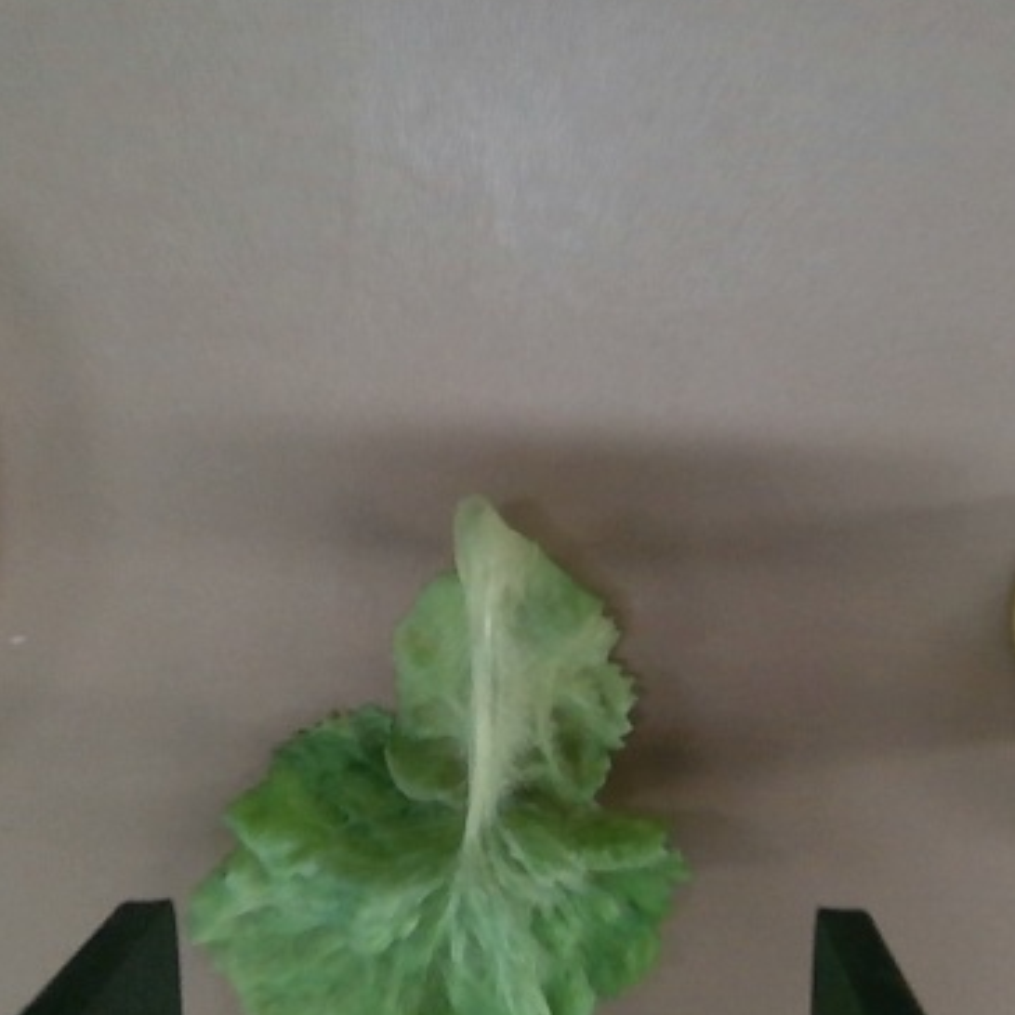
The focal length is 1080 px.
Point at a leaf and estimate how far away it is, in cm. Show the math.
Pixel: (425, 907)
Endpoints: (315, 725), (641, 974)
Apparent span = √((641 − 315)² + (974 − 725)²) = 410 px
Actual span ≈ 10.9 cm
Depth = focal length × actual span / apparent span = 1080 × 10.9 / 410 = 28.7 cm
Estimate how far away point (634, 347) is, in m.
0.258
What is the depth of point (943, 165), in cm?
24.7
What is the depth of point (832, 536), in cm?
26.7
